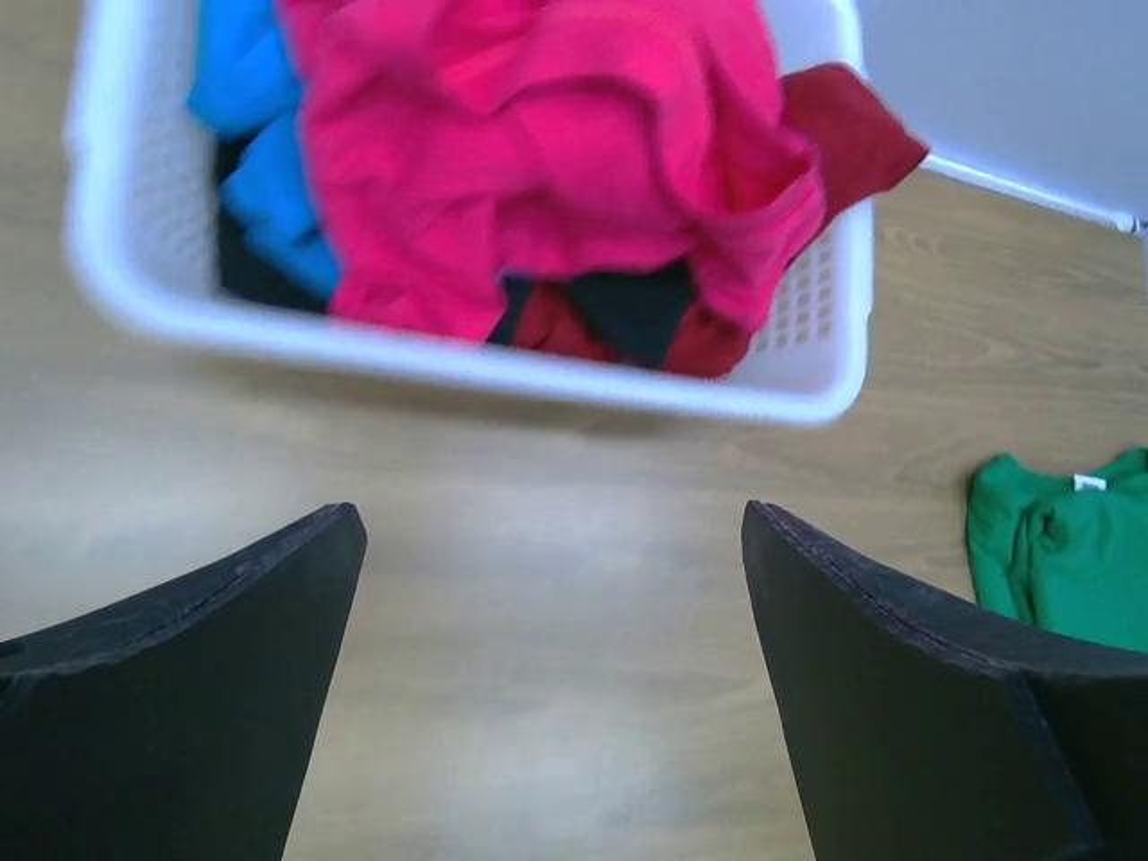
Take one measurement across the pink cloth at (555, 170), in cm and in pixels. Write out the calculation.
Real size ~ 20.2 cm
Endpoints: (311, 170), (817, 170)
Size in pixels = 817 - 311 = 506 px
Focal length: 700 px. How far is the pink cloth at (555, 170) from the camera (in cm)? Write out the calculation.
Depth = focal length * real size / size in pixels = 700 * 20.2 / 506 = 27.9 cm
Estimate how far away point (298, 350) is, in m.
0.257
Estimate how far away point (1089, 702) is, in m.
0.051
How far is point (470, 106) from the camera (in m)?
0.254
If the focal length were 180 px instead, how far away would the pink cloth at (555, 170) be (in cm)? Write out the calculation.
Depth = focal length * real size / size in pixels = 180 * 20.2 / 506 = 7.2 cm
